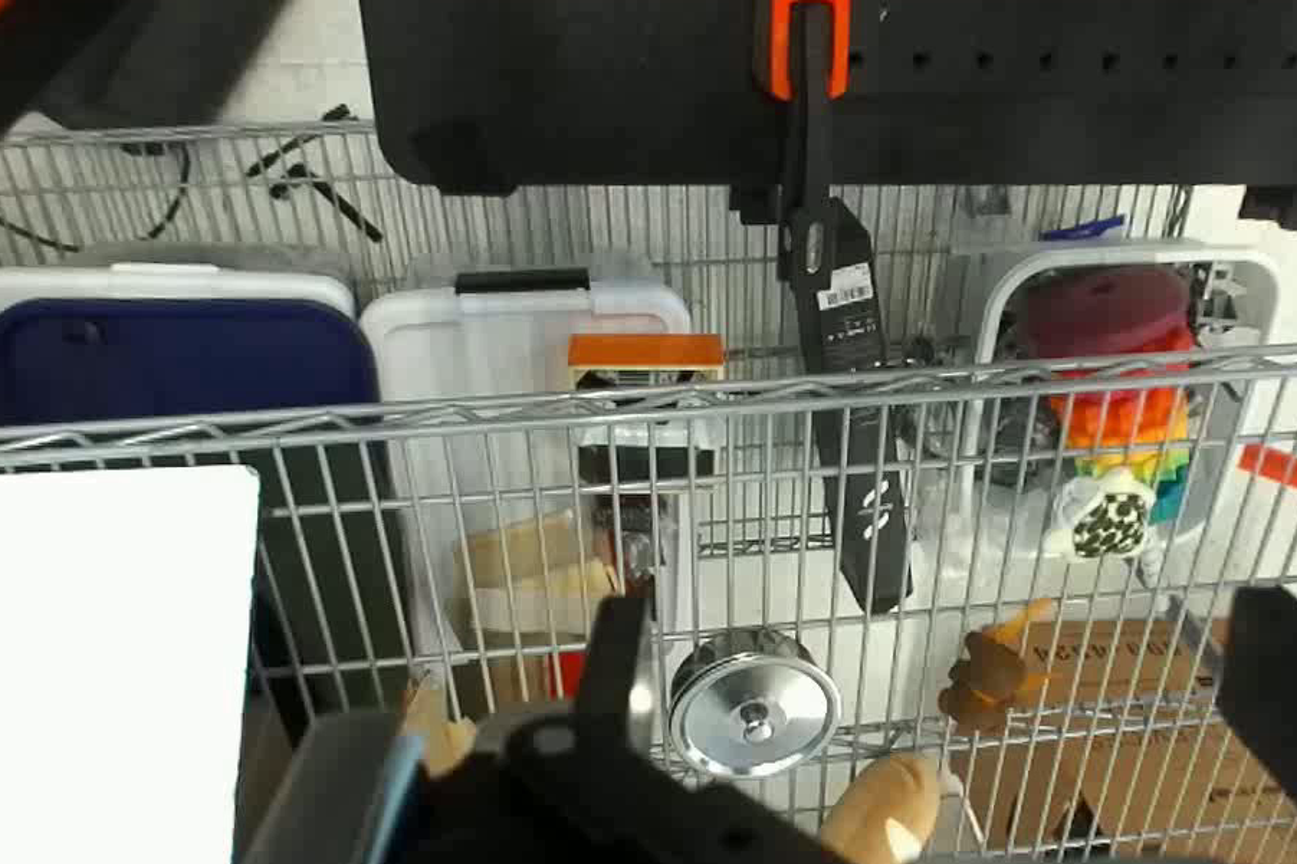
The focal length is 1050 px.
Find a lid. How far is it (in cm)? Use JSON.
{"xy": [755, 713], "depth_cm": 62.0}
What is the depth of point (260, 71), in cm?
103.8
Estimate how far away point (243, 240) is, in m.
1.105
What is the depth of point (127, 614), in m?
0.471
